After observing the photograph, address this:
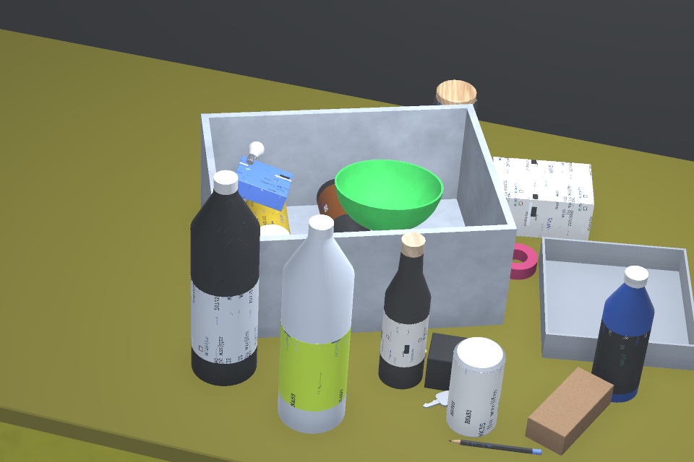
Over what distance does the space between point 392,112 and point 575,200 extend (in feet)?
0.983

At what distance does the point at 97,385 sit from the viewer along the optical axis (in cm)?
222.2

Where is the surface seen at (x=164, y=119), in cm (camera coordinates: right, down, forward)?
(-29.4, -18.0, 271.4)

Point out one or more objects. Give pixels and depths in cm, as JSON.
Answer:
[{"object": "key", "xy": [439, 400], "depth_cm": 222.8}, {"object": "box", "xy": [569, 411], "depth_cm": 217.9}]

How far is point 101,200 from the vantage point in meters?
2.537

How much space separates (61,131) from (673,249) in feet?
3.188

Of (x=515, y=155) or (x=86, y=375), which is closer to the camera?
(x=86, y=375)

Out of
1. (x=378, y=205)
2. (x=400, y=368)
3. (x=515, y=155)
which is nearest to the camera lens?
(x=400, y=368)

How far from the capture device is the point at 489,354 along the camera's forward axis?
2.127 meters

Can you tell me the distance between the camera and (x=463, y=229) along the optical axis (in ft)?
7.378

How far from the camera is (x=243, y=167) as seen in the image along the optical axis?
95.00 inches

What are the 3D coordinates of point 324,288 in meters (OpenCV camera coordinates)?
(-0.026, 0.069, 2.027)

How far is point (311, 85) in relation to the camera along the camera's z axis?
2.858m

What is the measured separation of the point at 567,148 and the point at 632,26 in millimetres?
222

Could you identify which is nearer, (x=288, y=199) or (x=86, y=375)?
(x=86, y=375)

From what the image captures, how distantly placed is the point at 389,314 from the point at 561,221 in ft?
1.413

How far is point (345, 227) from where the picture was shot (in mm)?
2390

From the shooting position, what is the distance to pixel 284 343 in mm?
2106
